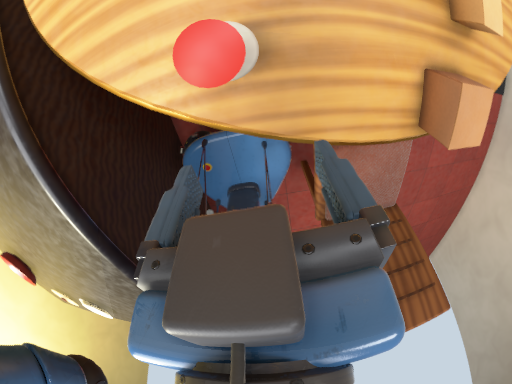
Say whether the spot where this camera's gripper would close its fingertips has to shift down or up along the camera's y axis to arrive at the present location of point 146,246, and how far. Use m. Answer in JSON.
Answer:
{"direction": "down", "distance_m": 0.048}

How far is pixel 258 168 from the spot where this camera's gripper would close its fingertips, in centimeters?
88.1

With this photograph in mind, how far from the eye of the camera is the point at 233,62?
0.100 m

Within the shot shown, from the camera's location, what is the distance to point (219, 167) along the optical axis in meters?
1.020

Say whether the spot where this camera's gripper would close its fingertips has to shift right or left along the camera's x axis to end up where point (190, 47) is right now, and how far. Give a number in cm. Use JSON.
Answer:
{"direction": "left", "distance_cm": 3.6}

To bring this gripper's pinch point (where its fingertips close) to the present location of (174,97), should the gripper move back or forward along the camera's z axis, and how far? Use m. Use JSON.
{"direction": "forward", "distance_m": 0.137}

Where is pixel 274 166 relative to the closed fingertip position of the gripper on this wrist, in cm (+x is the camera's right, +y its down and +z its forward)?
(9.5, -11.0, 86.9)

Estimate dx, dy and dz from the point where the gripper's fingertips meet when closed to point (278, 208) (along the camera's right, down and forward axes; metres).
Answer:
(0.007, 0.024, -0.102)

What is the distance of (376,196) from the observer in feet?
2.728

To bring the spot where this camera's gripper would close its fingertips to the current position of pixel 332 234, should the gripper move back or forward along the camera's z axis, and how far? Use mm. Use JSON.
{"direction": "back", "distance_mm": 88}

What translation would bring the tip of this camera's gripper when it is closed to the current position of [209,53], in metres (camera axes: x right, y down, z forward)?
(-0.025, -0.058, -0.063)

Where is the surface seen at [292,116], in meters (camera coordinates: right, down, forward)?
(0.062, -0.128, 0.326)

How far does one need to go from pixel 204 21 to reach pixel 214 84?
0.040m

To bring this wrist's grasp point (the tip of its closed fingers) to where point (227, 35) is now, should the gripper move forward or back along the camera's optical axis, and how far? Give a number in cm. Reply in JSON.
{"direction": "back", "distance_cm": 6.8}

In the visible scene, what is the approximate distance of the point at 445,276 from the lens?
2.075 m

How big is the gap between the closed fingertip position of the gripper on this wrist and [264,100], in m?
0.199

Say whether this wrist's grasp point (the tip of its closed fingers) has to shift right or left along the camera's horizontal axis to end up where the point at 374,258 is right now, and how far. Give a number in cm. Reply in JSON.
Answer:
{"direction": "right", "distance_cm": 4.1}

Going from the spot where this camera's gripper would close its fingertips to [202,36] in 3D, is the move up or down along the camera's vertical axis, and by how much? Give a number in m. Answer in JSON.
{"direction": "up", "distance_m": 0.067}

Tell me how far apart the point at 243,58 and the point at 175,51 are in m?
0.041

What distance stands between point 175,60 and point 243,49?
4.1 centimetres
